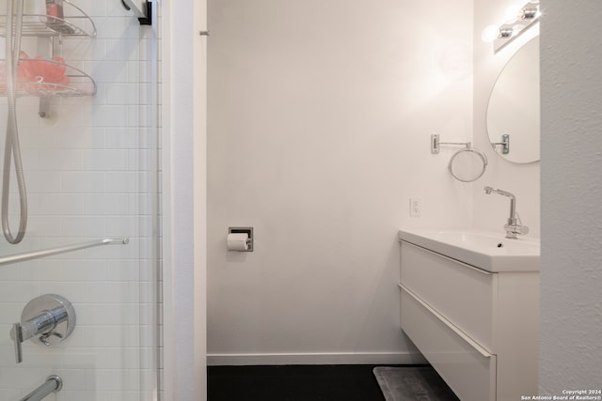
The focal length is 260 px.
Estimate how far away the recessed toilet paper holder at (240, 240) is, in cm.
161.0
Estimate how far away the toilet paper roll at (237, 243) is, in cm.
152.1
